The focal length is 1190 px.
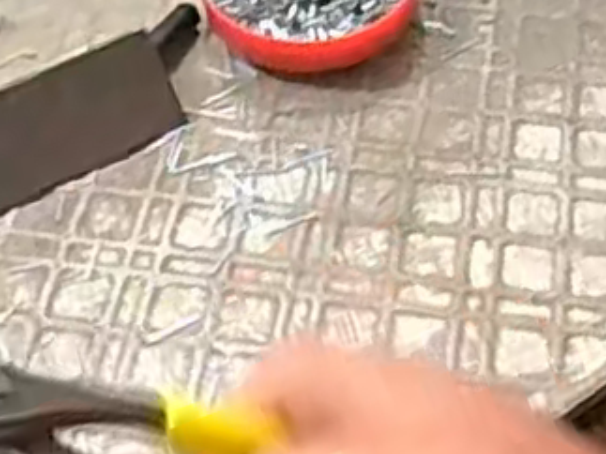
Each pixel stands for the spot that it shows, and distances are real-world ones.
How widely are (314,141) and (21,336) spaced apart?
11.2 centimetres

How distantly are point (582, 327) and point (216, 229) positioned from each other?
0.380ft

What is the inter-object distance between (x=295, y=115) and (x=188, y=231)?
5.8 cm

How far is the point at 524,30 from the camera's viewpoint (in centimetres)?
42.5

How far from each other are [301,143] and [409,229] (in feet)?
0.164

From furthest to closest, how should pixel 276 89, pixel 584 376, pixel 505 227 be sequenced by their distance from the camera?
pixel 276 89 > pixel 505 227 > pixel 584 376

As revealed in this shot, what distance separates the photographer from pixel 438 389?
0.841 ft

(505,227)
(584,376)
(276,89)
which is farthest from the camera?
(276,89)

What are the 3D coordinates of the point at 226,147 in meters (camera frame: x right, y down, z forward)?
(-0.025, -0.027, 0.395)

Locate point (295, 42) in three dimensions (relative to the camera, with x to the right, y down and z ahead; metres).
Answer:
(-0.003, -0.063, 0.401)

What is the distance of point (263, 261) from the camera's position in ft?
1.207

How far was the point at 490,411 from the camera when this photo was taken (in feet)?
0.821

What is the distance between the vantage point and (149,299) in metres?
0.362

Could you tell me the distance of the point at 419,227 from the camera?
0.373 m

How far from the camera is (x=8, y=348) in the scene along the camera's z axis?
13.92 inches

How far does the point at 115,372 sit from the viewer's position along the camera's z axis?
1.138 feet

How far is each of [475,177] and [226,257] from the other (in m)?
0.085

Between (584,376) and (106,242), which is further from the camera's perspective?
(106,242)

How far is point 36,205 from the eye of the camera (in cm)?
38.5

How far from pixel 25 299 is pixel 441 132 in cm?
14.4

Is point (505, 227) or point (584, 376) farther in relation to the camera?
point (505, 227)

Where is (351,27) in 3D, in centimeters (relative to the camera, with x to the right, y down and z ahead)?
(1.7, -6.8, 40.2)
